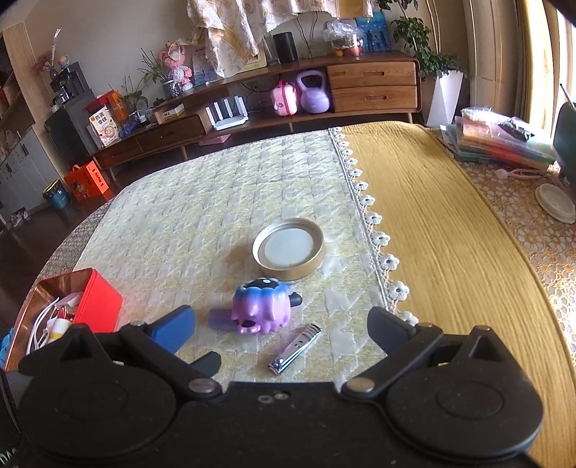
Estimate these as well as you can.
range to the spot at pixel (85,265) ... 39.7 centimetres
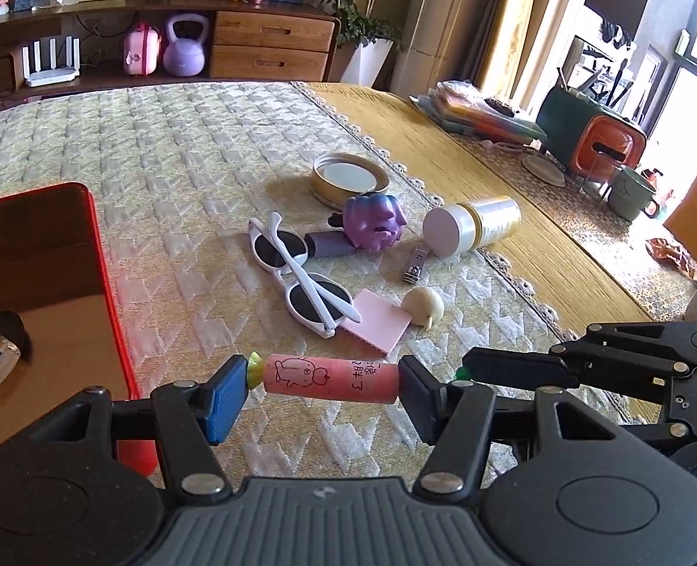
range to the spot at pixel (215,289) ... 26.9 centimetres
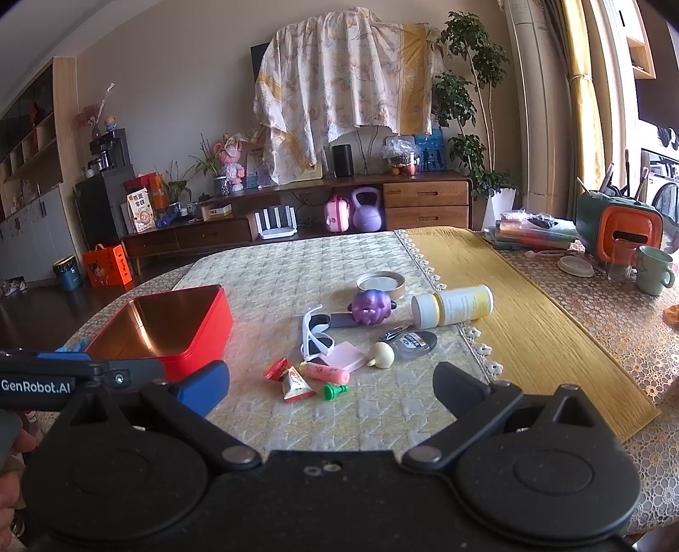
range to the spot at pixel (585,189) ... 49.8 centimetres
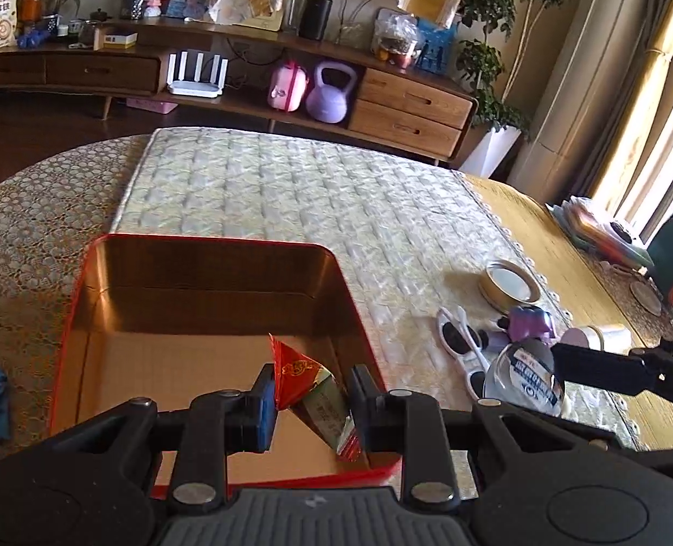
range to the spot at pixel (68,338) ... 18.9 centimetres
